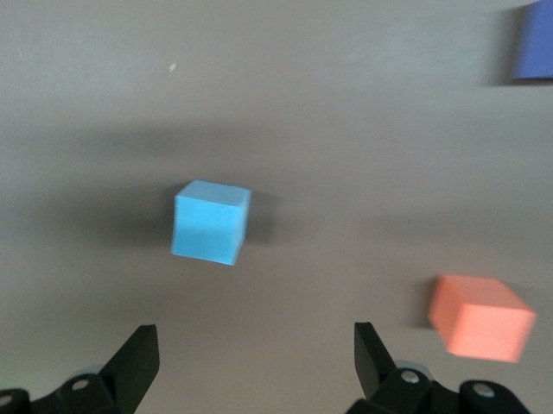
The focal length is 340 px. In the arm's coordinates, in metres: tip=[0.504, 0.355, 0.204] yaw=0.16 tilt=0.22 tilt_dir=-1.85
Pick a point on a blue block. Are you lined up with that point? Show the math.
Blue block: pixel (210, 209)
Going straight down, the gripper lands at: (284, 204)
Offset right in the picture ~ -0.058 m
Offset up in the picture ~ 0.019 m
Picture right, in the arm's axes = (cos(yaw), sin(yaw)) = (cos(0.16), sin(0.16)) = (0.987, 0.159)
Picture up, in the arm's axes = (-sin(yaw), cos(yaw)) = (-0.159, 0.987)
Move = offset right * picture right + offset up * picture up = -0.058 * (0.987, 0.159) + 0.019 * (-0.159, 0.987) = (-0.060, 0.010) m
New position = tip + move = (0.504, 0.355) + (-0.060, 0.010) = (0.444, 0.365) m
Distance to move = sqrt((-0.060)**2 + 0.010**2) = 0.061 m
Lined up (within 0.02 m)? 0.061 >= 0.02, so no
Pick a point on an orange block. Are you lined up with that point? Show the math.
Orange block: pixel (480, 319)
Going straight down, the gripper lands at: (284, 204)
Offset right in the picture ~ 0.194 m
Offset up in the picture ~ -0.097 m
Picture right, in the arm's axes = (cos(yaw), sin(yaw)) = (cos(0.16), sin(0.16)) = (0.987, 0.159)
Picture up, in the arm's axes = (-sin(yaw), cos(yaw)) = (-0.159, 0.987)
Move = offset right * picture right + offset up * picture up = 0.194 * (0.987, 0.159) + (-0.097) * (-0.159, 0.987) = (0.207, -0.065) m
New position = tip + move = (0.504, 0.355) + (0.207, -0.065) = (0.711, 0.290) m
Distance to move = sqrt(0.207**2 + (-0.065)**2) = 0.217 m
Lined up (within 0.02 m)? 0.217 >= 0.02, so no
